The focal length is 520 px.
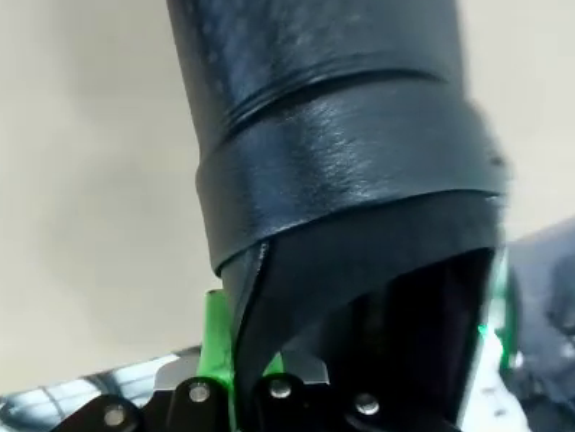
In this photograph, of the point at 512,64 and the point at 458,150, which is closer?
the point at 458,150

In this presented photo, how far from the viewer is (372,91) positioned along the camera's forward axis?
97 mm

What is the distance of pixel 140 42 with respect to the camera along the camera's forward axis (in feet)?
0.816

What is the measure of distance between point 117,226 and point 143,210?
0.80 inches

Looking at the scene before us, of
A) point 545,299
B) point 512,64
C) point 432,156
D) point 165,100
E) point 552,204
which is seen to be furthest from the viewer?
point 545,299

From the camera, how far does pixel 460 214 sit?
9.4 centimetres

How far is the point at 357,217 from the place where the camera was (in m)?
0.093

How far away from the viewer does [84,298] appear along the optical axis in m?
0.332

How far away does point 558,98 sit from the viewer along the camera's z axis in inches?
12.32

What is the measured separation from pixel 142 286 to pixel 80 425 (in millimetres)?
249

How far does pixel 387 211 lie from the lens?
0.304ft

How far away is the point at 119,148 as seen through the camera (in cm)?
27.8

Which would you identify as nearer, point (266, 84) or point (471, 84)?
point (266, 84)

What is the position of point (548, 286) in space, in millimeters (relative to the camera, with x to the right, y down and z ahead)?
(998, 268, 1819)

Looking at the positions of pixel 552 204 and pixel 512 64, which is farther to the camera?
pixel 552 204

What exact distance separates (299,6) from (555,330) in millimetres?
2089

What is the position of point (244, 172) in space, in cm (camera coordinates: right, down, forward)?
(-0.8, -0.9, 10.3)

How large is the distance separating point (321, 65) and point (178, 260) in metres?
0.248

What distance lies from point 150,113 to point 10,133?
0.081 meters

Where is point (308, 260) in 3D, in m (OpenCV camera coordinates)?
(0.004, 0.008, 0.097)

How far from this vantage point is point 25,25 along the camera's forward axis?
23.0 cm

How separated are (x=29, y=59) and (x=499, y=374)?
1.654 feet

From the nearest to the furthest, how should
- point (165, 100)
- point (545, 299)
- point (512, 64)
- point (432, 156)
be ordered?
point (432, 156), point (165, 100), point (512, 64), point (545, 299)
